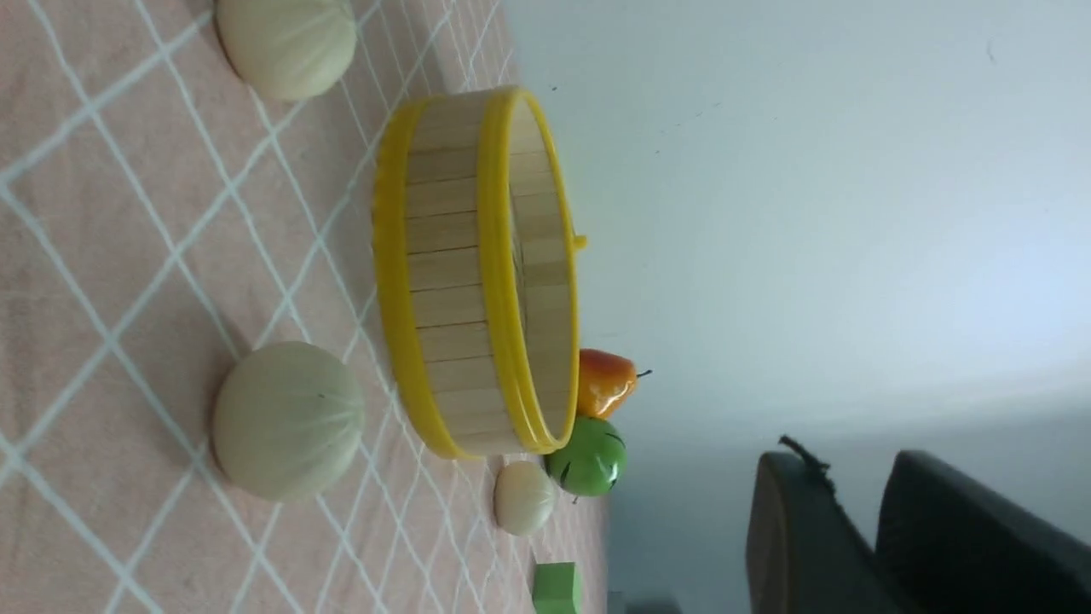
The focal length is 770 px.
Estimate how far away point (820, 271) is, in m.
0.899
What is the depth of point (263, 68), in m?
0.281
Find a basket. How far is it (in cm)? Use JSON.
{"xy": [479, 244], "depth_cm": 38.4}
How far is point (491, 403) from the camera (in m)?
0.396
